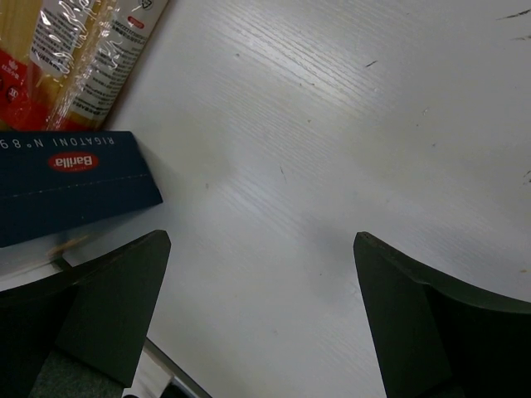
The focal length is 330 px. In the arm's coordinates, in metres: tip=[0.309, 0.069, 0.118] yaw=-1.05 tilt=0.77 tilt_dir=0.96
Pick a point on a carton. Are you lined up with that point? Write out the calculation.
Carton: pixel (65, 186)
Going straight down, the gripper lands at: (319, 197)
Offset right in the image ≈ -0.163 m
Offset up in the image ≈ 0.011 m
Image right, in the arm's axes = (cos(yaw), sin(yaw)) = (cos(-1.05), sin(-1.05)) = (0.498, -0.867)
Image up, in the arm's axes = (-sin(yaw), cos(yaw)) = (0.867, 0.498)
Move = offset right × image right + offset up × image up = -0.163 × (0.498, -0.867) + 0.011 × (0.867, 0.498) = (-0.072, 0.147) m
New position = tip + move = (0.309, 0.069) + (-0.072, 0.147) = (0.237, 0.216) m
Distance to move = √((-0.072)² + 0.147²) = 0.164 m
Lined up (within 0.02 m)? 0.164 ≥ 0.02, so no
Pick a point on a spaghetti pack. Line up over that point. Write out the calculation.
Spaghetti pack: pixel (84, 46)
Going straight down, the gripper lands at: (319, 197)
Offset right in the image ≈ -0.190 m
Offset up in the image ≈ 0.117 m
Image right, in the arm's axes = (cos(yaw), sin(yaw)) = (cos(-1.05), sin(-1.05)) = (0.498, -0.867)
Image up, in the arm's axes = (-sin(yaw), cos(yaw)) = (0.867, 0.498)
Move = offset right × image right + offset up × image up = -0.190 × (0.498, -0.867) + 0.117 × (0.867, 0.498) = (0.007, 0.223) m
New position = tip + move = (0.309, 0.069) + (0.007, 0.223) = (0.316, 0.292) m
Distance to move = √(0.007² + 0.223²) = 0.223 m
Lined up before the move (within 0.02 m)? 0.223 ≥ 0.02, so no
